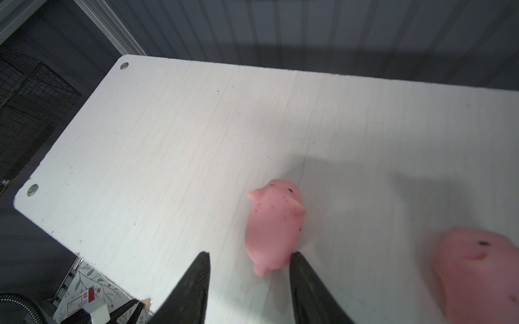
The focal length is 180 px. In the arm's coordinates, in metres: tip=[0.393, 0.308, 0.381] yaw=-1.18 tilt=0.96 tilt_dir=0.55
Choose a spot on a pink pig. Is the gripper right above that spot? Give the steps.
Pink pig: pixel (276, 216)
Where the gripper would land: (248, 261)
Error right in the picture ≈ 0.017 m
Error up in the picture ≈ 0.020 m
Picture right, in the arm's axes = (cos(yaw), sin(yaw)) = (cos(-1.18), sin(-1.18)) = (0.381, -0.925)
Picture up, in the arm's axes = (-sin(yaw), cos(yaw)) = (0.925, 0.381)
Move = error right · picture right + error up · picture up = 0.017 · (0.381, -0.925) + 0.020 · (0.925, 0.381) = (0.025, -0.008) m
Target = tip + move = (0.393, 0.308) + (0.025, -0.008) = (0.418, 0.300) m
Length of the move = √(0.025² + (-0.008)²) = 0.026 m
Lined up (within 0.02 m)? 0.026 ≥ 0.02, so no
